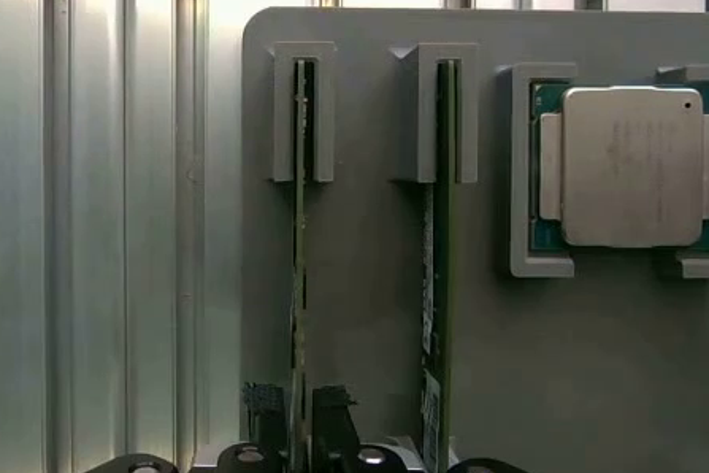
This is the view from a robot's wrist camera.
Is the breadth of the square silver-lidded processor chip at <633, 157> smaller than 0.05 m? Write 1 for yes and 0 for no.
1
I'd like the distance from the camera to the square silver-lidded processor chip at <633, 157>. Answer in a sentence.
The estimated depth of the square silver-lidded processor chip at <633, 157> from the camera is 165 mm.
